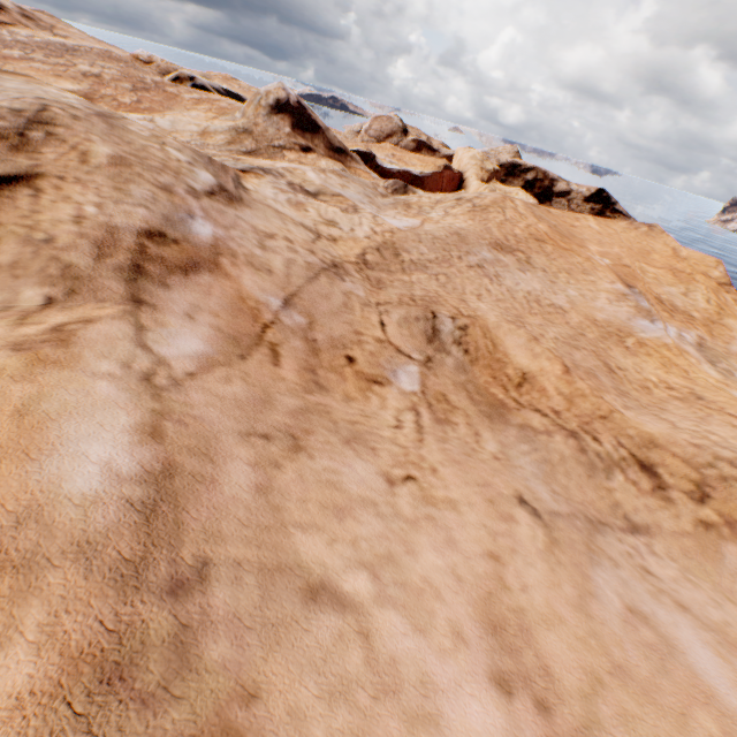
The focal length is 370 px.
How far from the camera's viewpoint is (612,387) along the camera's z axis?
247 inches

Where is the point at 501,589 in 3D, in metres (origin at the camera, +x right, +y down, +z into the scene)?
(0.89, 1.48, 2.47)

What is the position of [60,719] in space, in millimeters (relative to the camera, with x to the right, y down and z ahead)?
(-958, 1090, 1146)

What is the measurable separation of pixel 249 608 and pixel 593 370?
6.83 meters

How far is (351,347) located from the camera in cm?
523

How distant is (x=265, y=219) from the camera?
21.6ft

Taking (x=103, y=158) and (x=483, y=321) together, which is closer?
(x=103, y=158)

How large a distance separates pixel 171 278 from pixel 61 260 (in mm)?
909

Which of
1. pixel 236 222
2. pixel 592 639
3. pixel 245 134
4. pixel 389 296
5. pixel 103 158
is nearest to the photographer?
pixel 592 639

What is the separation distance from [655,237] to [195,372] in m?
14.1

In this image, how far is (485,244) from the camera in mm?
9367

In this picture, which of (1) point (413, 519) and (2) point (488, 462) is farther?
(2) point (488, 462)

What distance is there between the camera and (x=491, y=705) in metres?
1.70

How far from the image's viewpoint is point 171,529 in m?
1.75

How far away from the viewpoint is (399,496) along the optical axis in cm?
297

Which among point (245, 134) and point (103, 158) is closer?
point (103, 158)

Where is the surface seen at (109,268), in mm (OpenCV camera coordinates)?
(-2525, -973, 3600)

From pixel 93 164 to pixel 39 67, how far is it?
19.9 m

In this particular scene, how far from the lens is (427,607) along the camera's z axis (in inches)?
80.4

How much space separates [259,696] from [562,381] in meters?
6.02

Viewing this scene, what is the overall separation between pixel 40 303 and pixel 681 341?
422 inches

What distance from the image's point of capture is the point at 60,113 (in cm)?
502

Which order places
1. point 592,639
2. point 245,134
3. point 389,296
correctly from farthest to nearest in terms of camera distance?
point 245,134, point 389,296, point 592,639
